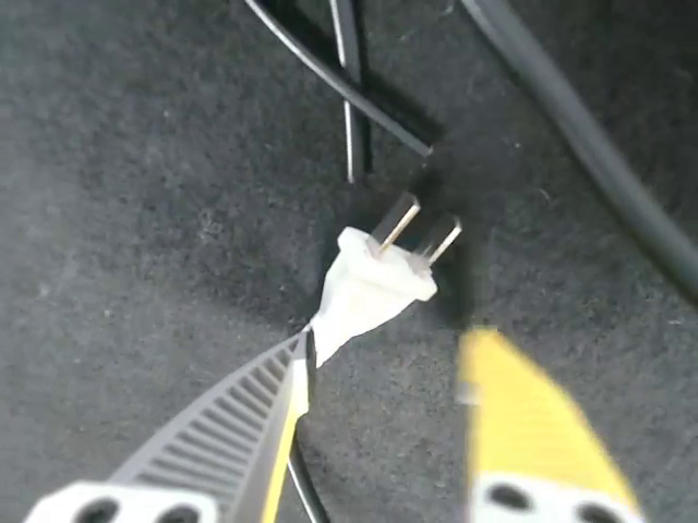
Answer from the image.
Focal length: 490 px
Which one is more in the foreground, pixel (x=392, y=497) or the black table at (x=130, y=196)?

The black table at (x=130, y=196).

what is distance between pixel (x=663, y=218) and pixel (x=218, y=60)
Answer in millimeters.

104 millimeters.

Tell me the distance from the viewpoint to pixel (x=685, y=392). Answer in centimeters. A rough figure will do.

14 centimeters.

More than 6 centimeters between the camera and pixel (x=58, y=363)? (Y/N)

Y.

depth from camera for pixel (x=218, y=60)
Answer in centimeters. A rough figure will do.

10 centimeters.

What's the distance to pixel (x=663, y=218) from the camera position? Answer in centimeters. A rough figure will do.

12 centimeters.

